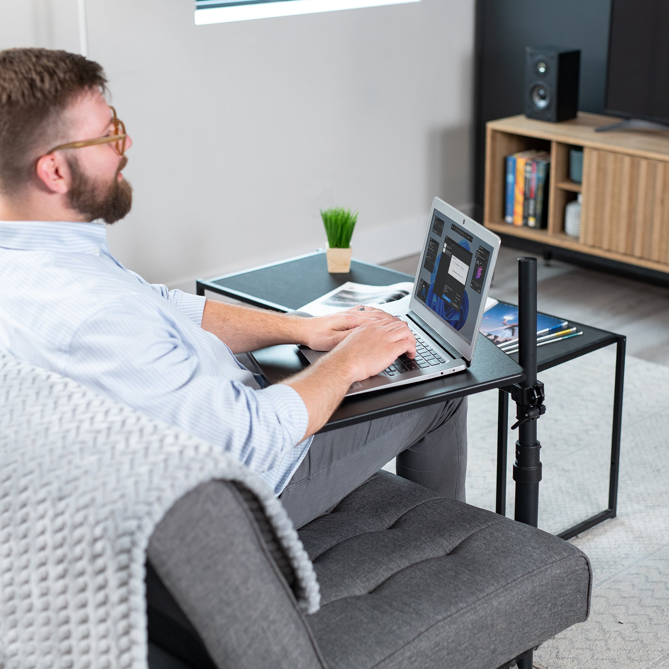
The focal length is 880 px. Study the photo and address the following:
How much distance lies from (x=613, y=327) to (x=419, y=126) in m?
1.48

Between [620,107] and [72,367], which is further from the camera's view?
[620,107]

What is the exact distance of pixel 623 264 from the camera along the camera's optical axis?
373cm

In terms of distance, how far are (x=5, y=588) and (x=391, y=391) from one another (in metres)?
0.68

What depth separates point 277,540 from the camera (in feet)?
3.58

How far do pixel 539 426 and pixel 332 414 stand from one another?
1.46 metres

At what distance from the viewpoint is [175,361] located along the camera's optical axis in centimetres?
127

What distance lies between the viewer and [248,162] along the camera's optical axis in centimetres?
382

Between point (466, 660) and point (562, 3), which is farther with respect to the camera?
point (562, 3)

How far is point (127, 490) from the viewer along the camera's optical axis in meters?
0.96

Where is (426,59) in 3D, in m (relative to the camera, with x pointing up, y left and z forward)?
(1.32, -0.44, 4.24)

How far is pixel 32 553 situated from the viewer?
105 cm

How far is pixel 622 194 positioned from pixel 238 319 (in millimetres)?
2350

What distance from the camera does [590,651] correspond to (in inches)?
70.4

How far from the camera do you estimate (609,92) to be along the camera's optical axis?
379cm

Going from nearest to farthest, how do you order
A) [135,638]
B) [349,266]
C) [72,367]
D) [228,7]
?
[135,638] → [72,367] → [349,266] → [228,7]

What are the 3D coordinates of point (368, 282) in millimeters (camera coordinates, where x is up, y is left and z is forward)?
(138, -90, 2334)

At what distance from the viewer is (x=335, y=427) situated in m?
1.41

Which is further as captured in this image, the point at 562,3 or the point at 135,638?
the point at 562,3

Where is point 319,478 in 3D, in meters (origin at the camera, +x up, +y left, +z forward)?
(-0.25, 0.03, 1.56)

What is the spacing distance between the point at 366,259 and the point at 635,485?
2166mm

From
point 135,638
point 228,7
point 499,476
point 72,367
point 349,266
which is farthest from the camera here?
point 228,7

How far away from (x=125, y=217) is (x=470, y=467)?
1835mm
